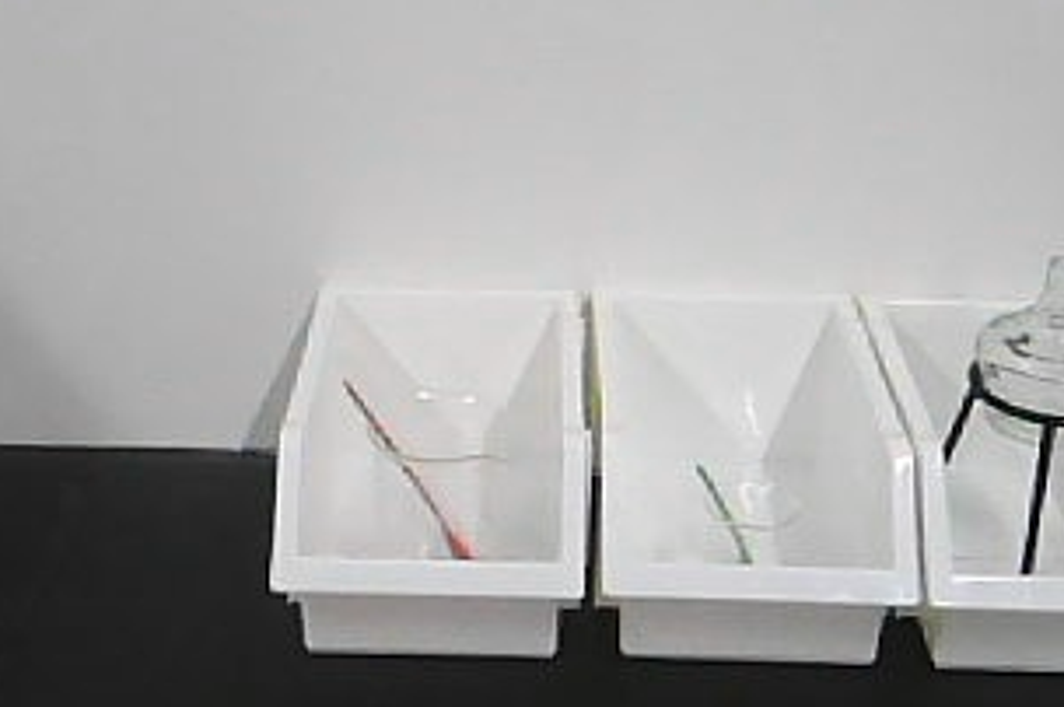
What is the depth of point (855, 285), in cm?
101.1
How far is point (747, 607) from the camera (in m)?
0.841
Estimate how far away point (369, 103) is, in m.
0.985
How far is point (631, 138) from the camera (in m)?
0.990
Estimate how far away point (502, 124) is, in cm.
98.7
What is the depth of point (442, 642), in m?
0.875
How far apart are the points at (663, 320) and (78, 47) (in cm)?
37.2
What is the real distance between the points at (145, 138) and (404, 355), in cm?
19.8
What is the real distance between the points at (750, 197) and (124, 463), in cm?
41.3
